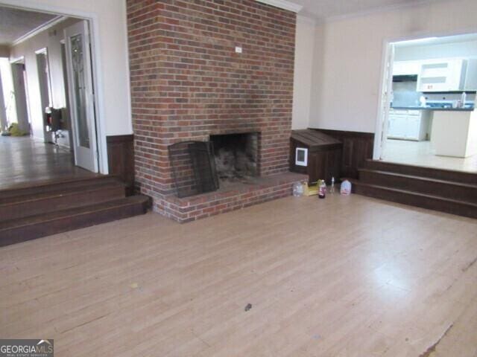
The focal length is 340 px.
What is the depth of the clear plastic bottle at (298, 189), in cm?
527.7
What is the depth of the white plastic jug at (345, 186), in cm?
542.2
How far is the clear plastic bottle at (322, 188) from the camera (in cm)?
520.7
